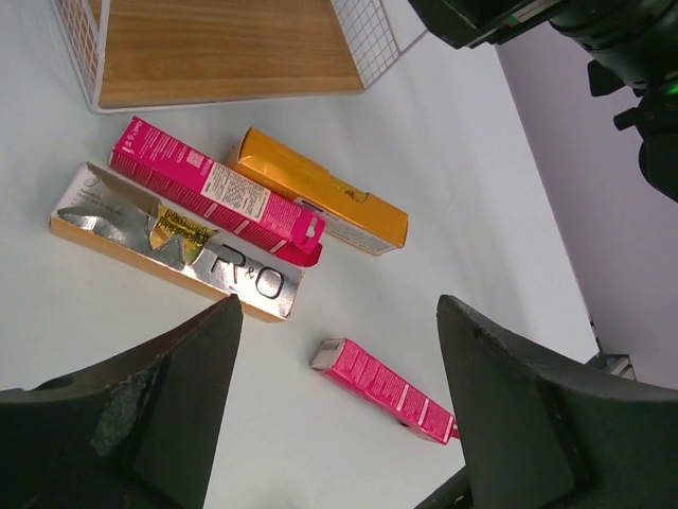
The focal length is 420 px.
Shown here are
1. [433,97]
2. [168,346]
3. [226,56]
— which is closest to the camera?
[168,346]

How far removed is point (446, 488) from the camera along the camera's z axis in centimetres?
45.5

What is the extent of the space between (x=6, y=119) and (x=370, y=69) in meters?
0.38

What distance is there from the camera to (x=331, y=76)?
472 millimetres

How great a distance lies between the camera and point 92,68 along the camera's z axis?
30.1 cm

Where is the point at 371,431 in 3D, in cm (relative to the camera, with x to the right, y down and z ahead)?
(2.9, 17.5, 41.6)

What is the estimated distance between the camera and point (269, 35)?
43.6cm

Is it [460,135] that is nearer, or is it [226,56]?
[226,56]

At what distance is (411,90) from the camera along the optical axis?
563mm

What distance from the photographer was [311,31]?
471 mm

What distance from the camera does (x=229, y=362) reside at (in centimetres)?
13.6

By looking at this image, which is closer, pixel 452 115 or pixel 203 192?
pixel 203 192

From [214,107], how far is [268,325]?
21.4 cm

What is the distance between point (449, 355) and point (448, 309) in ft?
0.05

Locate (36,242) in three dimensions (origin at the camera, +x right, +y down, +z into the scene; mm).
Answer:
(-221, -11, 296)

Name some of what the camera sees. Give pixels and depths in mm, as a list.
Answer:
- smaller pink carton (387, 389): 393 mm
- orange carton (319, 191): 383 mm

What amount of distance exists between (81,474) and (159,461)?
2.5 centimetres

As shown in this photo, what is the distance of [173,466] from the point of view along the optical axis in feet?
0.30
